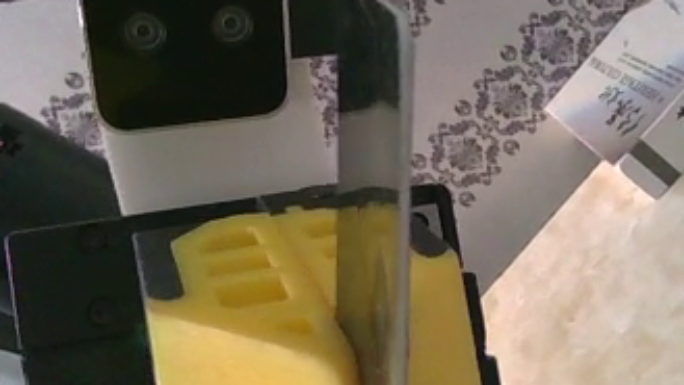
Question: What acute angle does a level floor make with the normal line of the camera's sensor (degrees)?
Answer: 14

